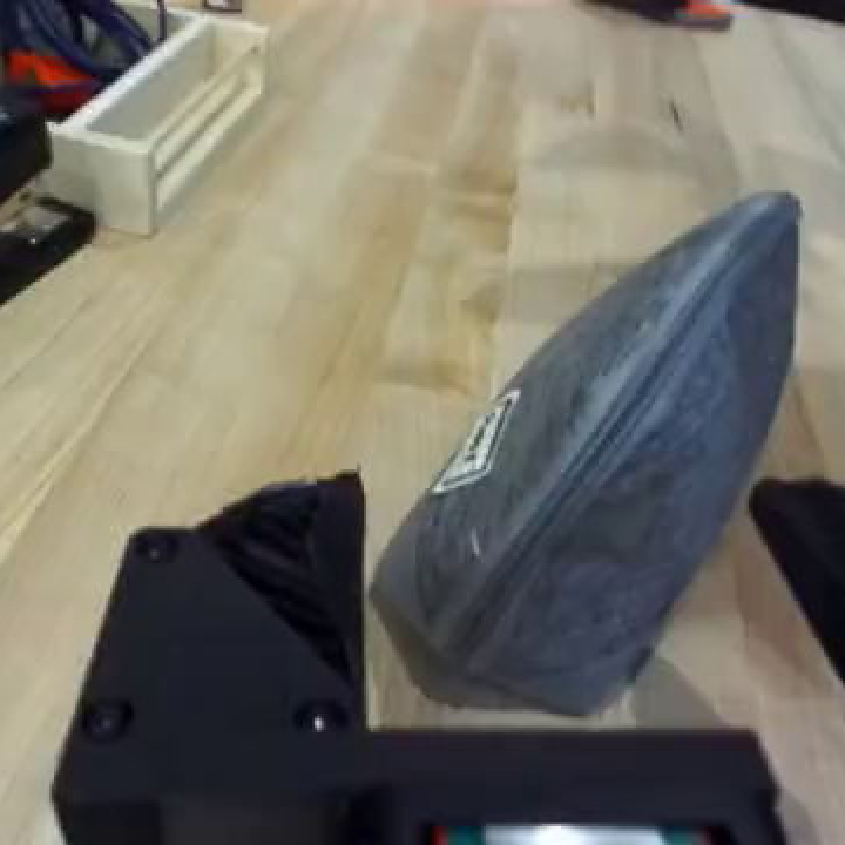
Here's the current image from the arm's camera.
1. Can you estimate how long the bag at (597, 541) is (cm)? Leave out the unit.
19.1
2. Tell me the distance from the viewpoint to the bag at (597, 541). Use cm. Leave out the unit.
20.5
